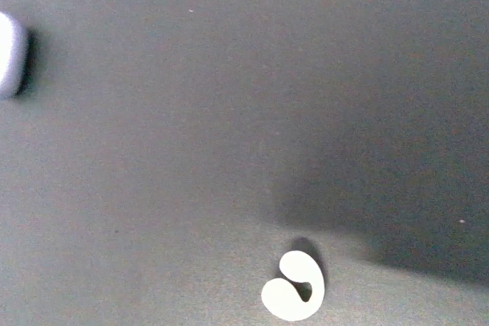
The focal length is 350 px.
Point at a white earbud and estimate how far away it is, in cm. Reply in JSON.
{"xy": [285, 305], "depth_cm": 14.6}
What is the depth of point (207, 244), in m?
0.174
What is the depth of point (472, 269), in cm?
12.3
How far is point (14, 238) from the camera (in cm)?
24.8
